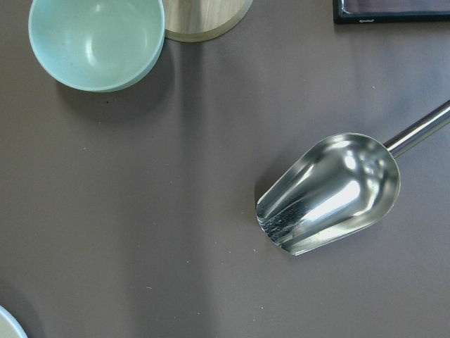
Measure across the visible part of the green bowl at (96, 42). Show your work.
True size ≈ 12.8 cm
Edges: (31, 46), (162, 46)
Apparent size = 162 - 31 = 131 px
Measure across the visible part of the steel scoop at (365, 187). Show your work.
True size ≈ 9.3 cm
Edges: (341, 133), (379, 219)
Apparent size = sqrt((379 - 341)^2 + (219 - 133)^2) = 94 px
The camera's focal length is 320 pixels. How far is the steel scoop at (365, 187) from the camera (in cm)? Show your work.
Distance from the camera = focal length * true size / apparent size = 320 * 9.3 / 94 = 31.7 cm
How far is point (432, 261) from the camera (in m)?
0.355
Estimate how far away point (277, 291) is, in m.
0.358
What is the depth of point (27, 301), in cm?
36.3
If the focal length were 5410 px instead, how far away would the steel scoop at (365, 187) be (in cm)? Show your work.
Distance from the camera = focal length * true size / apparent size = 5410 * 9.3 / 94 = 535.2 cm
